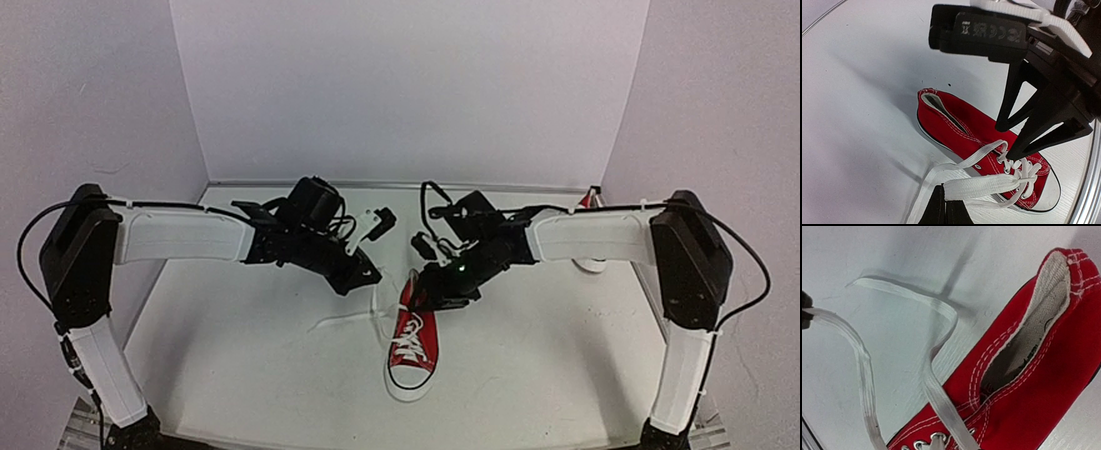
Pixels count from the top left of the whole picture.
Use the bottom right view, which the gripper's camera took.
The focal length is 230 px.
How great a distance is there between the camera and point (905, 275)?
0.649ft

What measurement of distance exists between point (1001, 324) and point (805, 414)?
1.165 feet

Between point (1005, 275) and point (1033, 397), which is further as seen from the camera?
point (1005, 275)

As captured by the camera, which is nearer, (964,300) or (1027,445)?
(1027,445)

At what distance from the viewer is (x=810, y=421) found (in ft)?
0.994

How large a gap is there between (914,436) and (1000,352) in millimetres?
76

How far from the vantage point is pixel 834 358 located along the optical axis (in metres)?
0.255

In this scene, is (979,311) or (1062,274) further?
(979,311)

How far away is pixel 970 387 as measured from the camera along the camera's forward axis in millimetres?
106

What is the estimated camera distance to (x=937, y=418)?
0.392ft

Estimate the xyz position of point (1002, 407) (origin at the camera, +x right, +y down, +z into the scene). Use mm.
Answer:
(27, 36, 116)

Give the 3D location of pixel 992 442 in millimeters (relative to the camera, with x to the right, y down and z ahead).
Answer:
(24, 60, 122)

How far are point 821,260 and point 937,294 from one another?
0.652 ft

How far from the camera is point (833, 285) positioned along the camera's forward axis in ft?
0.833

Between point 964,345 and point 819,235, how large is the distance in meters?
0.271

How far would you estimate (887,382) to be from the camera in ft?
0.695

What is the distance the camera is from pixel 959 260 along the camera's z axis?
0.172 meters

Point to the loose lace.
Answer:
[932, 300]
